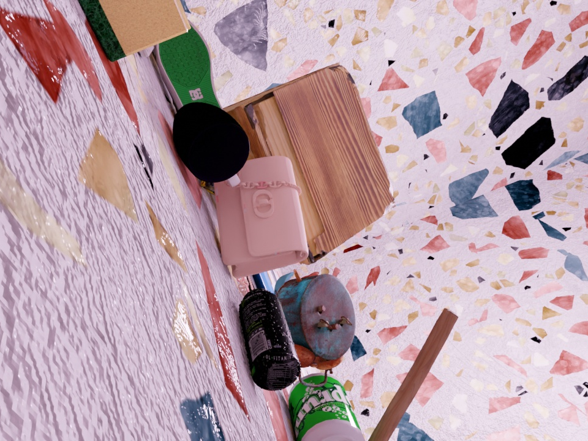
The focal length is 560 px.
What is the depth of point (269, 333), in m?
0.612
